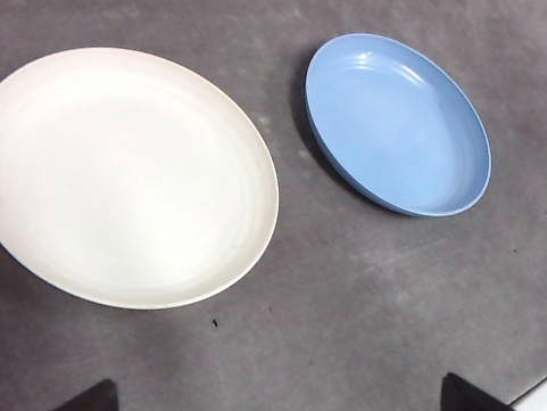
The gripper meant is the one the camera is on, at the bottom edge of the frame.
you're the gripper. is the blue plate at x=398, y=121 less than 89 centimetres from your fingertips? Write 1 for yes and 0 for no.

1

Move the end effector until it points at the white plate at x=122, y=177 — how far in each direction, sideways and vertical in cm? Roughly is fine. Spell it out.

eleven centimetres left, zero centimetres up

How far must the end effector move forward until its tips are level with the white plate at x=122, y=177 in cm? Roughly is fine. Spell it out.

twenty-six centimetres

